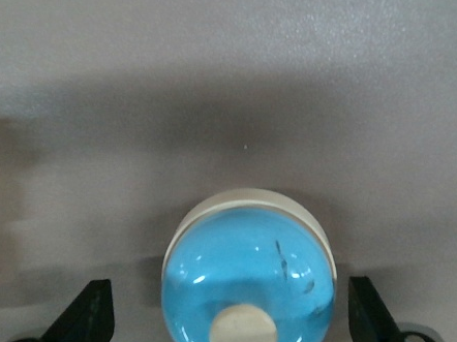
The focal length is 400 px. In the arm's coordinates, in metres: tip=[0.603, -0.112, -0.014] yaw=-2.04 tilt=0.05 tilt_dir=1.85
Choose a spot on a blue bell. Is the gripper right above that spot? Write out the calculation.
Blue bell: pixel (249, 293)
Where the gripper would land: (230, 285)
Offset right in the image ≈ 0.010 m
Offset up in the image ≈ 0.020 m
Image right, in the arm's axes = (cos(yaw), sin(yaw)) = (cos(-2.04), sin(-2.04)) = (-0.452, -0.892)
Image up, in the arm's axes = (-sin(yaw), cos(yaw)) = (0.892, -0.452)
Move = offset right * image right + offset up * image up = 0.010 * (-0.452, -0.892) + 0.020 * (0.892, -0.452) = (0.013, -0.018) m
New position = tip + move = (0.603, -0.112) + (0.013, -0.018) = (0.616, -0.130) m
Distance to move = sqrt(0.013^2 + (-0.018)^2) = 0.022 m
Lined up (within 0.02 m)? 0.022 >= 0.02, so no
